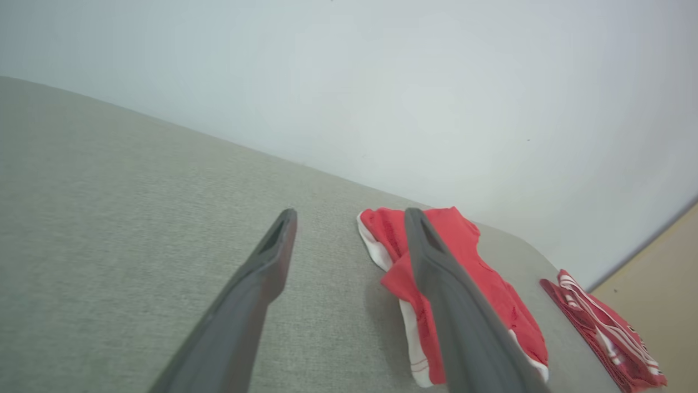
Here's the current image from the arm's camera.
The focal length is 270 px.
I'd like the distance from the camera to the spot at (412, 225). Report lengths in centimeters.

9.5

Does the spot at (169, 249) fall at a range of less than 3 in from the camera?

no

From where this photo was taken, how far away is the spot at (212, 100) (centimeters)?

50.1

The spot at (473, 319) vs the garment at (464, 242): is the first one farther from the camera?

no

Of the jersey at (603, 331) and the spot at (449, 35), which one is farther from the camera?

spot at (449, 35)

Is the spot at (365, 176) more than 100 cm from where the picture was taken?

no

